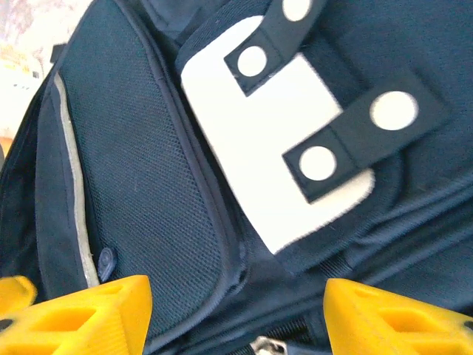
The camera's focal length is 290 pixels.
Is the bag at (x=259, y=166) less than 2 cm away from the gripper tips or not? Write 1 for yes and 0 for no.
0

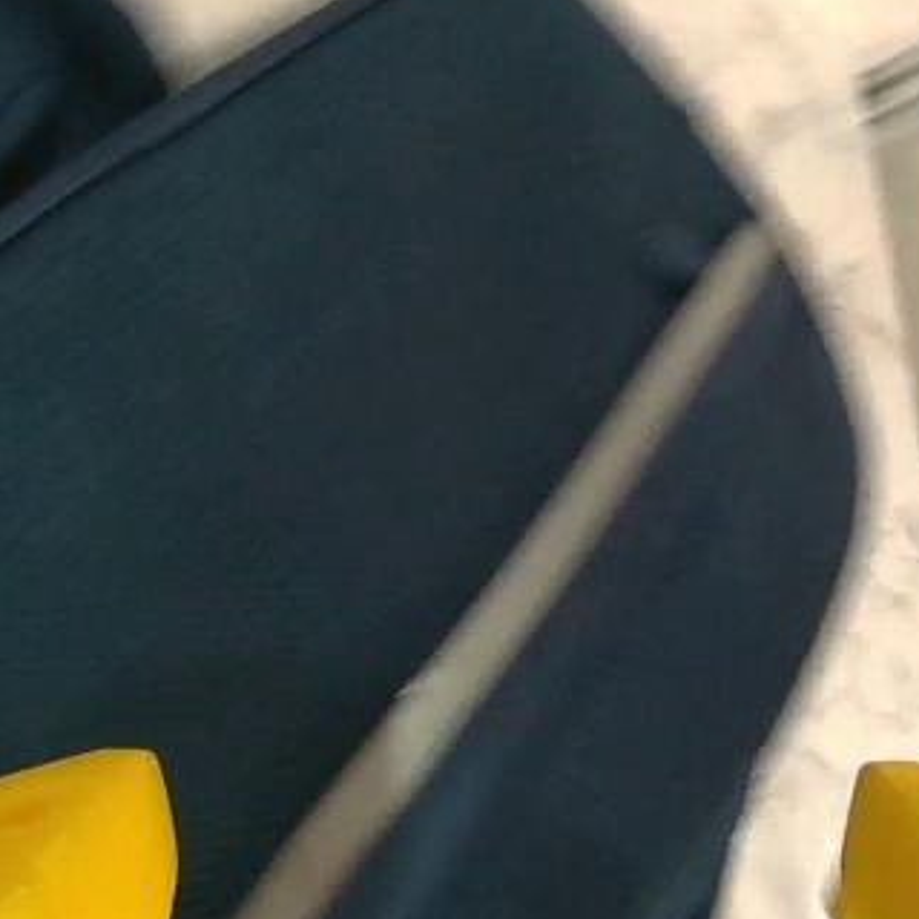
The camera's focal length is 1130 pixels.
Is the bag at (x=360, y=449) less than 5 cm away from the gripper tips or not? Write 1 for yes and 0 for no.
0

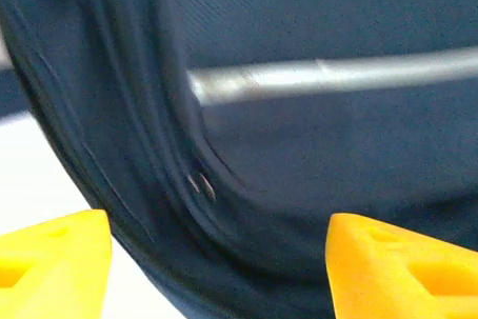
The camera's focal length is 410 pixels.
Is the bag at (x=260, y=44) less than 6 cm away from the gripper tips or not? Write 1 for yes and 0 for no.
0

